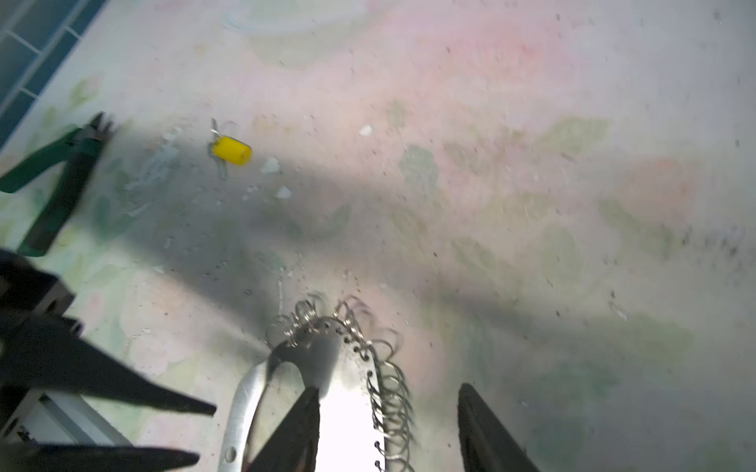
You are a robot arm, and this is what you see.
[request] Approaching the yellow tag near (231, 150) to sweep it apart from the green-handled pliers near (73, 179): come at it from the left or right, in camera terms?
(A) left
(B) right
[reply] (A) left
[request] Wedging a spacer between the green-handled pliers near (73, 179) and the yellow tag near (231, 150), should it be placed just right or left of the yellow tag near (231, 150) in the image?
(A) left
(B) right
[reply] (A) left
